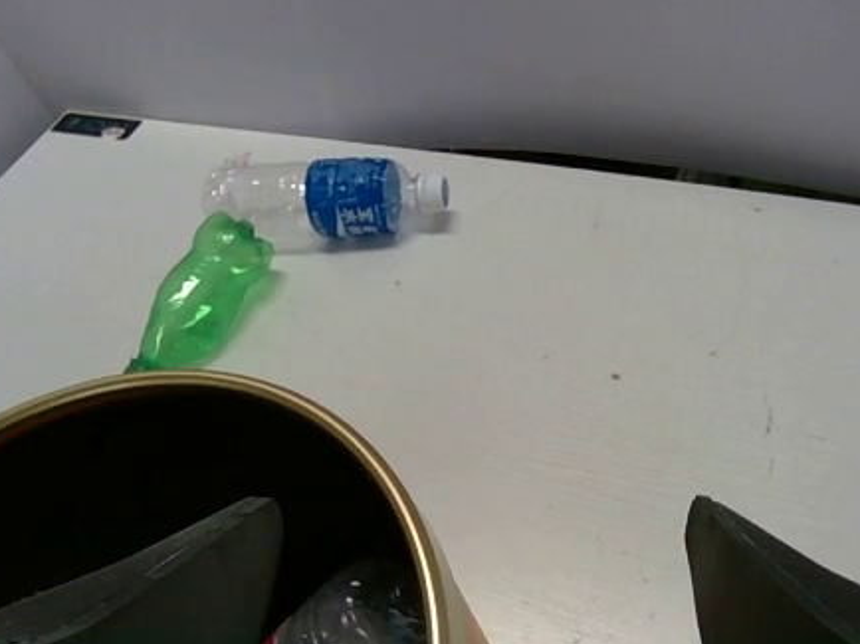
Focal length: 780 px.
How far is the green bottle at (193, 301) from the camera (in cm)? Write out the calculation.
Actual size ≈ 6.6 cm
Edges: (163, 280), (235, 329)
Apparent size = √((235 − 163)² + (329 − 280)²) = 87 px
Distance from the camera = focal length × actual size / apparent size = 780 × 6.6 / 87 = 59.2 cm
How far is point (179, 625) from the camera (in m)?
0.104
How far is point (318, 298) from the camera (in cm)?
65.3
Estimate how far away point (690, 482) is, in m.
0.511
